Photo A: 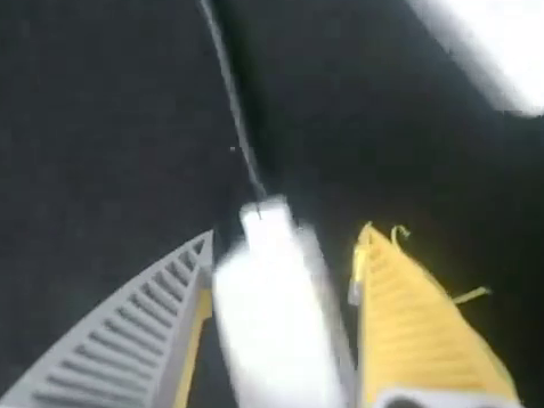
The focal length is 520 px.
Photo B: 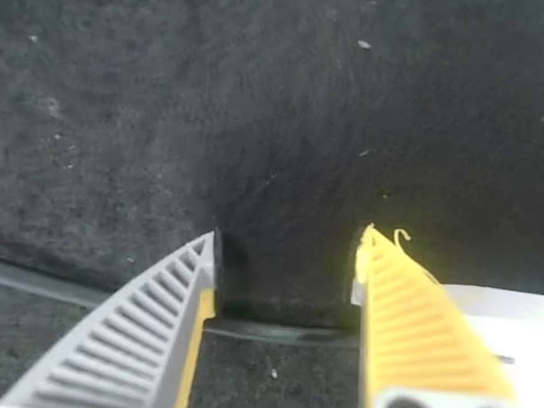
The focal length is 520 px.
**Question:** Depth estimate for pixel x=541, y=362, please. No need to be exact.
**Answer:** 11 centimetres.

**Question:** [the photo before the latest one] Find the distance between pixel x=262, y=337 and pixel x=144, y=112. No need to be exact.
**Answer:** 5 centimetres.

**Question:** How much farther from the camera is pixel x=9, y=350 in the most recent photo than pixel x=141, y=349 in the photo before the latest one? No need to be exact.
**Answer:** 4 centimetres.

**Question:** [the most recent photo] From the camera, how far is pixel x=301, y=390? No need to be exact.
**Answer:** 13 centimetres.

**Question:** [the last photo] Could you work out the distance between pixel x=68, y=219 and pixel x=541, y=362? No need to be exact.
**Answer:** 10 centimetres.

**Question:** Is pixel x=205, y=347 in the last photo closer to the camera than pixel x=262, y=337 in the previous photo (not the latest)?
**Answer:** No.

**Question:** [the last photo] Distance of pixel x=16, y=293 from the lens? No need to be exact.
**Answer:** 12 centimetres.

